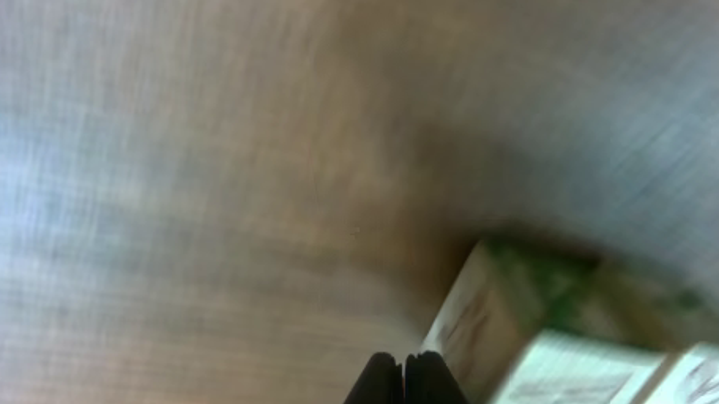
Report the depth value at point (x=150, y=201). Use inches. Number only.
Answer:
3.8
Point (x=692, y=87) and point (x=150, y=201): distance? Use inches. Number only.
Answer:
4.2
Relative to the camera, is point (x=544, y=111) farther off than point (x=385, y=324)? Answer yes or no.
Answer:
no
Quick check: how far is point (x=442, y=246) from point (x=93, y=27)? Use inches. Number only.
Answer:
2.9
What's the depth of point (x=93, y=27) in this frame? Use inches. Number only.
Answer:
3.2
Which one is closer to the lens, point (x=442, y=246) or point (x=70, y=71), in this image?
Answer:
point (x=70, y=71)
